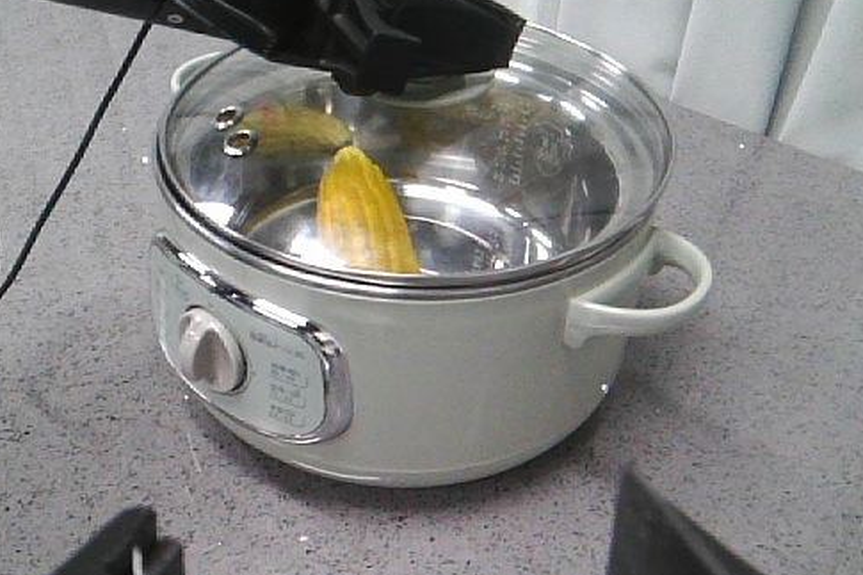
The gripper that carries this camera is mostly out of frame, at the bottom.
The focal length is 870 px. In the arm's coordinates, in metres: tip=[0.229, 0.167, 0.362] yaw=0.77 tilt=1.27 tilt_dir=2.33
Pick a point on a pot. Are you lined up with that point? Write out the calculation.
Pot: pixel (443, 372)
Where the gripper would land if it went straight down: below the image
Offset right in the image ~ 0.028 m
Offset up in the image ~ 0.196 m
Image right, in the arm's axes = (cos(yaw), sin(yaw)) = (cos(0.77), sin(0.77)) = (0.718, 0.696)
Image up, in the arm's axes = (-sin(yaw), cos(yaw)) = (-0.696, 0.718)
Move = offset right * image right + offset up * image up = 0.028 * (0.718, 0.696) + 0.196 * (-0.696, 0.718) = (-0.116, 0.160) m
New position = tip + move = (0.229, 0.167) + (-0.116, 0.160) = (0.113, 0.327) m
Distance to move = sqrt((-0.116)**2 + 0.160**2) = 0.198 m
Lined up (within 0.02 m)? 0.198 >= 0.02, so no
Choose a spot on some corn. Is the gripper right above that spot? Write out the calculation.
Corn: pixel (362, 221)
Where the gripper would land if it went straight down: below the image
Offset right in the image ~ -0.006 m
Offset up in the image ~ 0.307 m
Image right, in the arm's axes = (cos(yaw), sin(yaw)) = (cos(0.77), sin(0.77)) = (0.718, 0.696)
Image up, in the arm's axes = (-sin(yaw), cos(yaw)) = (-0.696, 0.718)
Move = offset right * image right + offset up * image up = -0.006 * (0.718, 0.696) + 0.307 * (-0.696, 0.718) = (-0.218, 0.216) m
New position = tip + move = (0.229, 0.167) + (-0.218, 0.216) = (0.011, 0.383) m
Distance to move = sqrt((-0.218)**2 + 0.216**2) = 0.307 m
Lined up (within 0.02 m)? 0.307 >= 0.02, so no
